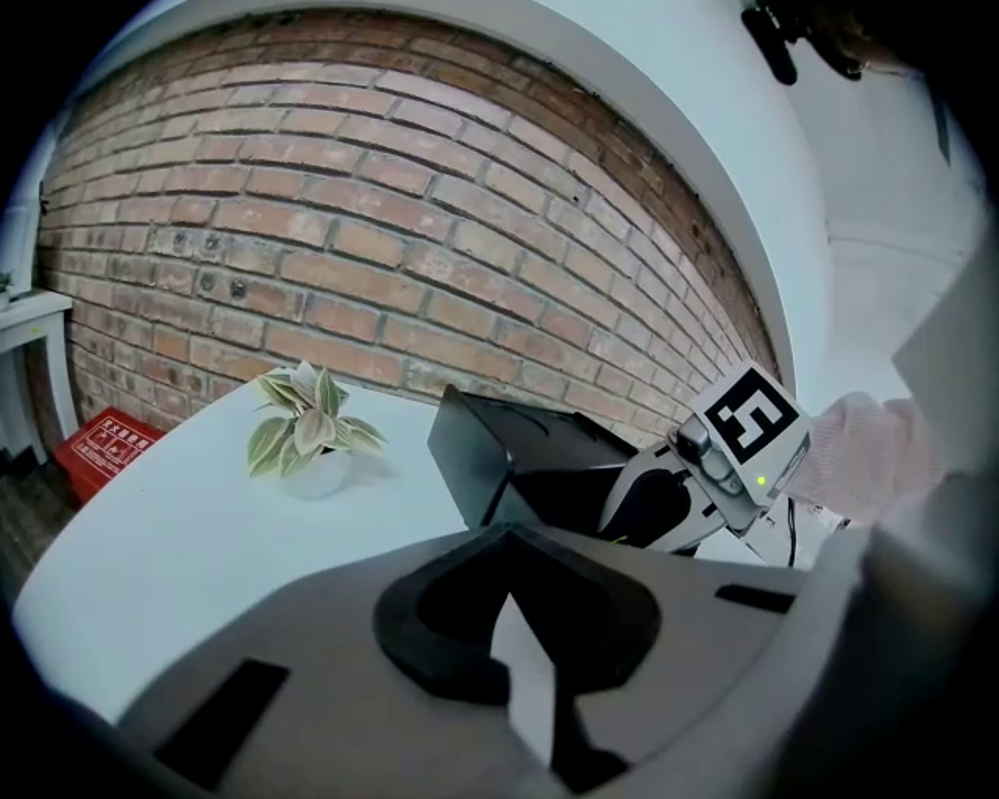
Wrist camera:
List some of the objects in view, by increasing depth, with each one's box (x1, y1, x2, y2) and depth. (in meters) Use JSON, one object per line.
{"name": "potted plant", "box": [247, 360, 384, 498], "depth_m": 0.108}
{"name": "black box", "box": [428, 385, 637, 537], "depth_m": 0.166}

